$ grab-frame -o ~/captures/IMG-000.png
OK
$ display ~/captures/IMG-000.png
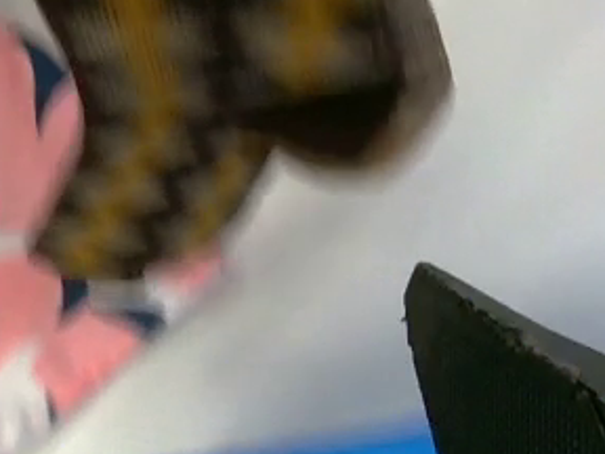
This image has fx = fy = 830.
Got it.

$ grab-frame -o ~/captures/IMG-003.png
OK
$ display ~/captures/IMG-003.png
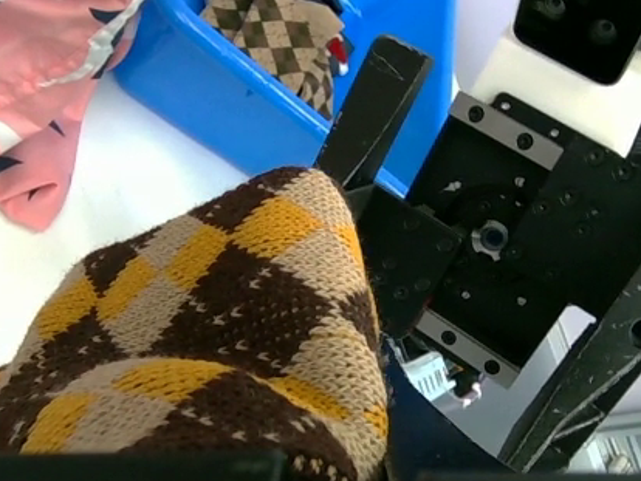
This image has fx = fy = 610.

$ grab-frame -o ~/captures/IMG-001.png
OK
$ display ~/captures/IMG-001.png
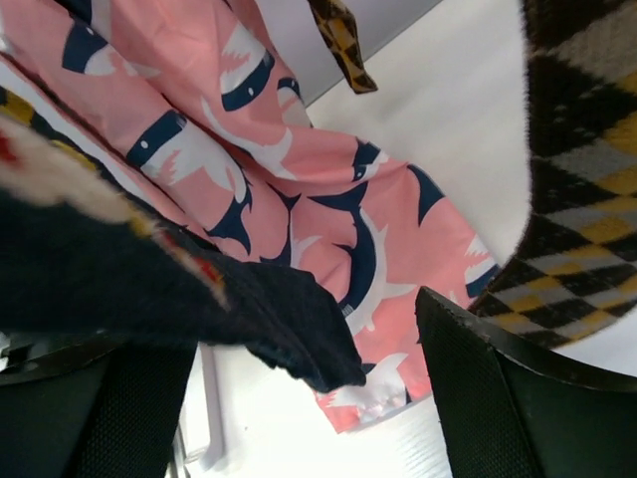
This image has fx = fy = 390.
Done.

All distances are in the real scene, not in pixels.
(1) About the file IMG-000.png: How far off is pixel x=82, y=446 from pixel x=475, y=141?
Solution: Around 26.9 centimetres.
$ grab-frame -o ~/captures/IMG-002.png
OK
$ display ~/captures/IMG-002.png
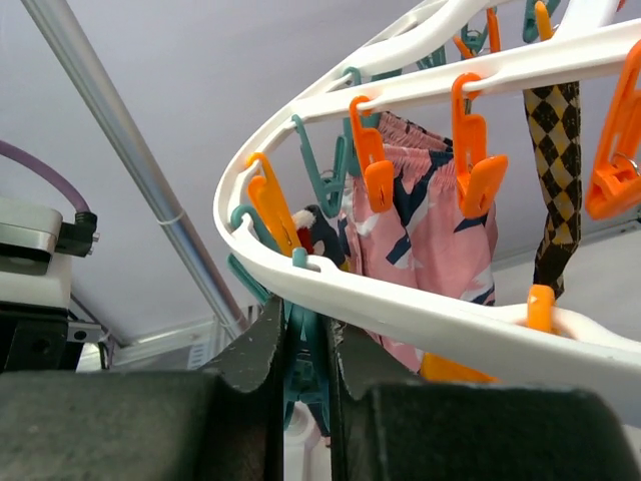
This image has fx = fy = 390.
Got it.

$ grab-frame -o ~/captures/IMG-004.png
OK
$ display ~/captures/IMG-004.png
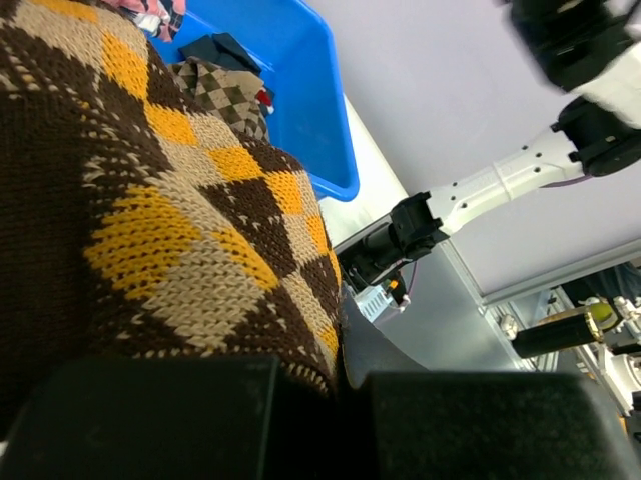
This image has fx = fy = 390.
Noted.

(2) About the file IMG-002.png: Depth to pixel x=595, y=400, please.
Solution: It's about 3.3 centimetres away.
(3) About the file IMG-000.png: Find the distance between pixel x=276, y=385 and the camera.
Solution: 43.3 centimetres or so.
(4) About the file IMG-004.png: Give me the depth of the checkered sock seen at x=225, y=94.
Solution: Depth: 53.1 centimetres.
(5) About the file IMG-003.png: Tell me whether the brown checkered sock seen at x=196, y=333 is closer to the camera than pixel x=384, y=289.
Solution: Yes.
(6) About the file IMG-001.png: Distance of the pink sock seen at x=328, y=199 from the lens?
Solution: Roughly 36.9 centimetres.
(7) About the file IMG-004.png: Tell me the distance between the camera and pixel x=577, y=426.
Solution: Depth: 3.0 centimetres.
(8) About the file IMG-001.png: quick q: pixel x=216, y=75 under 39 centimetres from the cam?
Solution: Yes.
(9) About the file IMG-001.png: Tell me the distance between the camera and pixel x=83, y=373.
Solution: Estimated at 7.3 centimetres.
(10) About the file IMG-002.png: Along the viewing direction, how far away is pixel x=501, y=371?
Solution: Approximately 8.5 centimetres.
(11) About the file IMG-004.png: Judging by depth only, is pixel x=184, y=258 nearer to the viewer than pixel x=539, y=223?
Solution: Yes.
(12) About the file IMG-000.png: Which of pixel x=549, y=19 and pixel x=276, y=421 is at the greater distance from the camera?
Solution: Pixel x=549, y=19.
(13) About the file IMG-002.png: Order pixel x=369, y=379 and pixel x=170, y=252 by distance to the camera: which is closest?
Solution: That's pixel x=369, y=379.
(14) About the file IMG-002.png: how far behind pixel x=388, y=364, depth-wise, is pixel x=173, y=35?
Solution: Something like 37.8 centimetres.
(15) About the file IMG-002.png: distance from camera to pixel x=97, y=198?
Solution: Close to 57.5 centimetres.
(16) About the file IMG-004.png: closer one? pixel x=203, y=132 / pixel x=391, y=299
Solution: Looks like pixel x=203, y=132.
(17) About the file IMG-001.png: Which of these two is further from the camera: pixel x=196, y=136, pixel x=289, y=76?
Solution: pixel x=289, y=76
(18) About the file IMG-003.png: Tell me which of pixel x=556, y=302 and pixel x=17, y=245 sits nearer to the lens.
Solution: Looks like pixel x=556, y=302.
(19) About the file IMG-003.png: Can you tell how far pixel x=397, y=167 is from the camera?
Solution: Looks like 59.2 centimetres.
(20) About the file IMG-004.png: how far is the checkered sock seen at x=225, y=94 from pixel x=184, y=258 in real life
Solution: 52.3 centimetres or so.
